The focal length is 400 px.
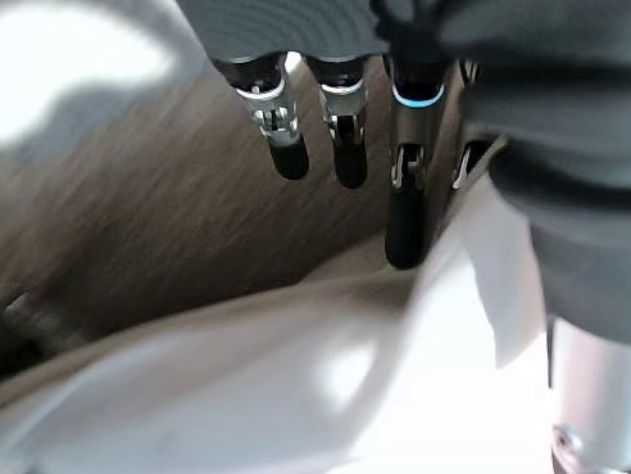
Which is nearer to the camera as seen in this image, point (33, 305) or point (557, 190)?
point (557, 190)

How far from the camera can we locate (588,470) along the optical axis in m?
0.076

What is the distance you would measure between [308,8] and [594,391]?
8.6 centimetres

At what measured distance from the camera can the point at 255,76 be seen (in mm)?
119

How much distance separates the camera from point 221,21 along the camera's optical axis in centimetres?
8.6

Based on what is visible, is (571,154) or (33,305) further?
(33,305)

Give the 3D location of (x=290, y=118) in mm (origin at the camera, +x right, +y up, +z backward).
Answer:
(-8, 39, -142)

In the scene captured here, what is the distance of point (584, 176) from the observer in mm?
53

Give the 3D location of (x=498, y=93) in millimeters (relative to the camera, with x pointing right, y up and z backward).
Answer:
(26, 20, -57)

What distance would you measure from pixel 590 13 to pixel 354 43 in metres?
0.041

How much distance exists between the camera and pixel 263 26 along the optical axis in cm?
8.3

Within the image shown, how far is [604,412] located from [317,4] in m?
0.090

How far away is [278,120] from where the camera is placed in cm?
14.0

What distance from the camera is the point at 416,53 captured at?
0.074m

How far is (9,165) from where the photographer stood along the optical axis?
230 millimetres

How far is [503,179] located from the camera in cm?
6.5

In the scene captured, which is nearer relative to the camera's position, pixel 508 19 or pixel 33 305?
pixel 508 19

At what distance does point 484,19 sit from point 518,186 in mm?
24

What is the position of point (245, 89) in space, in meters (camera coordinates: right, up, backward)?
(-0.020, 0.043, -0.127)
